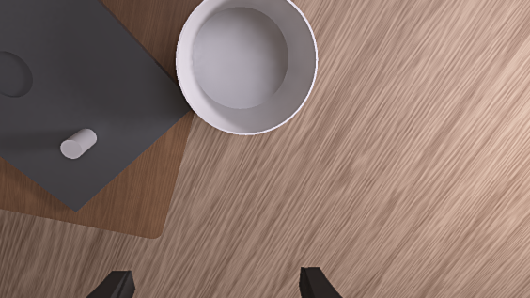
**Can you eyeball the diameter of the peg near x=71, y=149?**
0.018 meters.

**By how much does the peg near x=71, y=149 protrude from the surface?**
0.038 meters.

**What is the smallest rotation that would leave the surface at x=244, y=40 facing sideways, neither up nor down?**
90 degrees.

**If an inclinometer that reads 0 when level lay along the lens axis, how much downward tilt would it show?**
68 degrees.

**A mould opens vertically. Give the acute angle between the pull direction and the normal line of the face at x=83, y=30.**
0 degrees.

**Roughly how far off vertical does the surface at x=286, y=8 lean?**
5 degrees.

